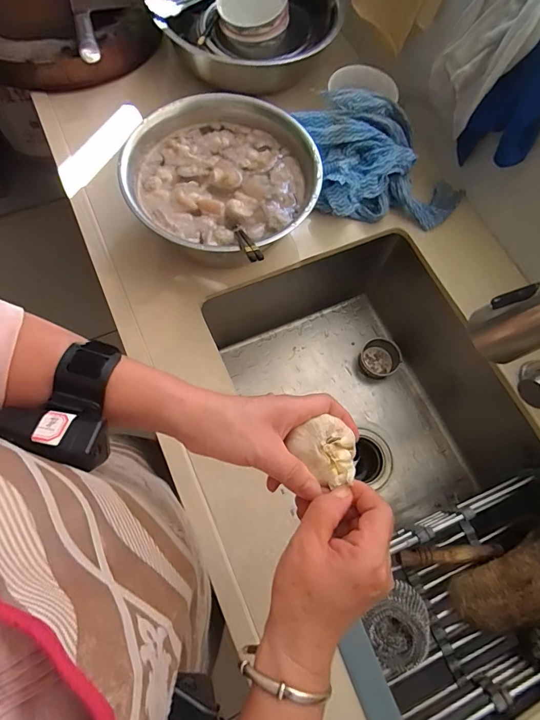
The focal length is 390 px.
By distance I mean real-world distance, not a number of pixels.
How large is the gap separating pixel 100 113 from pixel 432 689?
989 mm

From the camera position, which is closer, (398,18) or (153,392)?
(153,392)

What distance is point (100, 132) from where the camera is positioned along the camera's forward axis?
65.6 centimetres

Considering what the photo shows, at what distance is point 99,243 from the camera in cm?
56.2

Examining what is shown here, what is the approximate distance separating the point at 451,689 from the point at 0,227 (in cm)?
175.5

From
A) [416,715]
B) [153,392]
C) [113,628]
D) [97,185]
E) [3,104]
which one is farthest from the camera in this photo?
[3,104]

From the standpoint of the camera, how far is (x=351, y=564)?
9.50 inches

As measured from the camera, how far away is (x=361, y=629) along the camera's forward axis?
45.6 cm

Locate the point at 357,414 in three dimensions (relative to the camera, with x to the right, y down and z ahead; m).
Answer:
(0.162, 0.101, 0.724)

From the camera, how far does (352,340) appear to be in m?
0.775

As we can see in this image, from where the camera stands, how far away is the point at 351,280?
734 mm

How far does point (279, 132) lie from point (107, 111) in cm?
33.6

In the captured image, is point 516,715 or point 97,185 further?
point 97,185

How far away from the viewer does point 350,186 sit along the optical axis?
0.591 meters

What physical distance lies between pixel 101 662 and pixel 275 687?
130mm

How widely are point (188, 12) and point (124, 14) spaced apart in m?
0.107

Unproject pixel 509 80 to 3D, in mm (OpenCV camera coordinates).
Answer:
(300, -351, 489)

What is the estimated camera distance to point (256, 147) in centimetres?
56.1

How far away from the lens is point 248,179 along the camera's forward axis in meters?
0.540

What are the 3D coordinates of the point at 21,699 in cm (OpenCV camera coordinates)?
(-9.3, 12.7, 14.5)

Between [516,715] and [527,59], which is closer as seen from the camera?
[516,715]

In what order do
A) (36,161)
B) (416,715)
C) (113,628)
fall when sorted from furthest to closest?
1. (36,161)
2. (416,715)
3. (113,628)

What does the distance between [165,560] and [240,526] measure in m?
0.213
